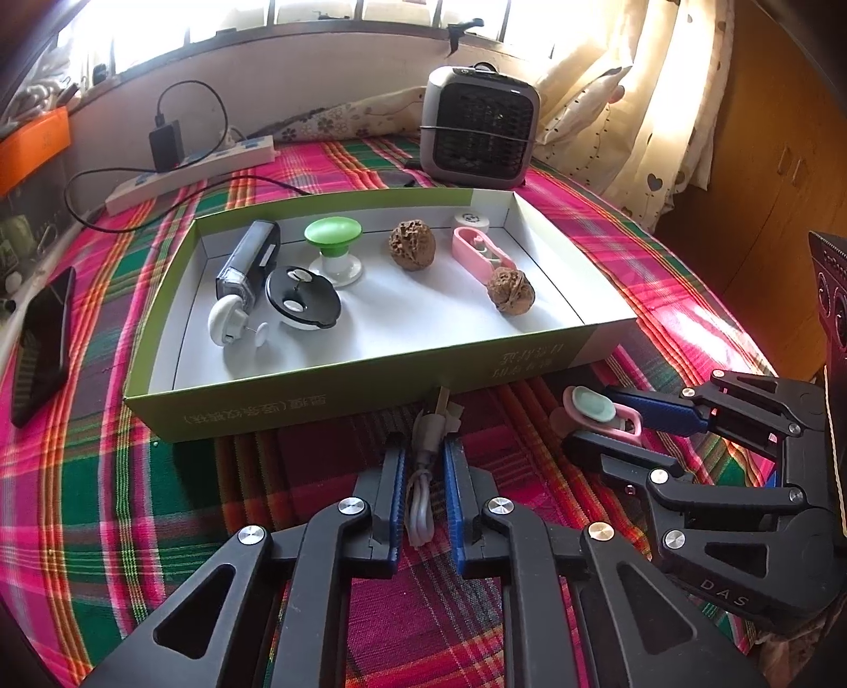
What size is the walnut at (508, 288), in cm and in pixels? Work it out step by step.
True size ≈ 2.9 cm
Opposite edges: (496, 268), (524, 313)
Apparent size = √((524 - 496)² + (313 - 268)²) = 53 px
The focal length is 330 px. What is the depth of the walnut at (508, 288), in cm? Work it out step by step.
Distance from the camera = focal length × true size / apparent size = 330 × 2.9 / 53 = 18.1 cm
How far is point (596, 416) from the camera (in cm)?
12.4
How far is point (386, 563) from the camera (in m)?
0.07
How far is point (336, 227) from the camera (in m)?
0.17
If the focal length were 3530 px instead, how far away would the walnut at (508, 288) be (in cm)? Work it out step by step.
Distance from the camera = focal length × true size / apparent size = 3530 × 2.9 / 53 = 193.2 cm
